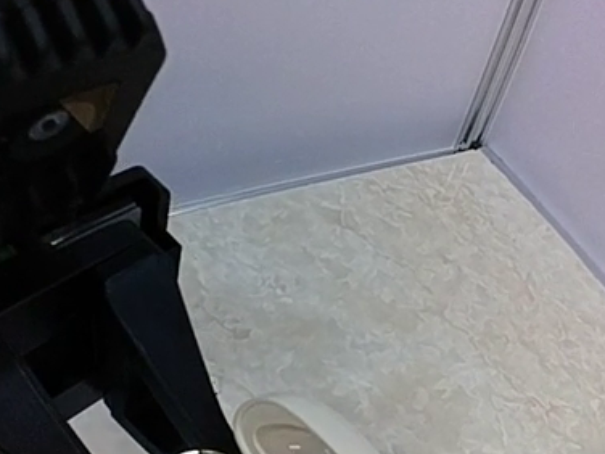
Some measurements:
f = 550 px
real distance the spot at pixel (107, 240) to the spot at pixel (572, 111) ... 71.7 cm
Distance (the spot at pixel (255, 382), the spot at pixel (74, 222)) ... 38.7 cm
farther item, the spot at pixel (572, 111) vs the spot at pixel (195, 419) ... the spot at pixel (572, 111)
camera depth of the spot at pixel (296, 24) ... 58.4 cm
the spot at pixel (517, 127) camera depth ... 78.8 cm
the spot at pixel (107, 240) distance from viewpoint ... 13.3 cm
closer one (the spot at pixel (74, 222), the spot at pixel (255, 382)) ... the spot at pixel (74, 222)
